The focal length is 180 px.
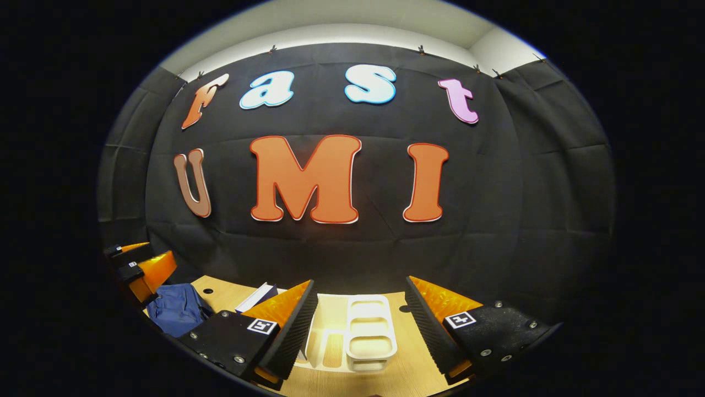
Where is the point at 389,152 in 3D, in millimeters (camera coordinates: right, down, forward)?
(115, -181, 534)

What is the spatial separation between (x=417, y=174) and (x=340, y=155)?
0.848 feet

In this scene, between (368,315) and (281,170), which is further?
(281,170)

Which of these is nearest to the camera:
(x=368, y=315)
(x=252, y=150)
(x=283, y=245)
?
(x=368, y=315)

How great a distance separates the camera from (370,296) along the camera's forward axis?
0.41m

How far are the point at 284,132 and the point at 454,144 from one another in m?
0.61

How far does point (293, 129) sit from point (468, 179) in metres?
0.67

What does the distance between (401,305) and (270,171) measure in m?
0.74

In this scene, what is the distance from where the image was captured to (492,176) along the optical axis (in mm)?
582

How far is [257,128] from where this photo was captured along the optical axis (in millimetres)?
498

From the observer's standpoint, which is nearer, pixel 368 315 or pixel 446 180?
pixel 368 315

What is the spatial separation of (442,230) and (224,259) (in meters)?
0.90

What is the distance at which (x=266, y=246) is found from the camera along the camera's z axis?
57.5cm

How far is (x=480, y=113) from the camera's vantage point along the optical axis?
56.7cm

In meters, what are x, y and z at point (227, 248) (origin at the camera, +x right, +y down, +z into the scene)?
(-0.510, 0.214, 0.563)

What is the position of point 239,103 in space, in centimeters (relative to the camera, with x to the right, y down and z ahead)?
(-45.0, -44.4, 48.6)

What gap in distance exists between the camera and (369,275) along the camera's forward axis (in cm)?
63.0

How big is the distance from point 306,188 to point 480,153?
706mm

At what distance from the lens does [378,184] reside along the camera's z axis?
54.5cm

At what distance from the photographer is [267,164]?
0.51m

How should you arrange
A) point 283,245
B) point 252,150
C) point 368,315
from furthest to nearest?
point 283,245 → point 252,150 → point 368,315

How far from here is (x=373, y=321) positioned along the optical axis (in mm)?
324
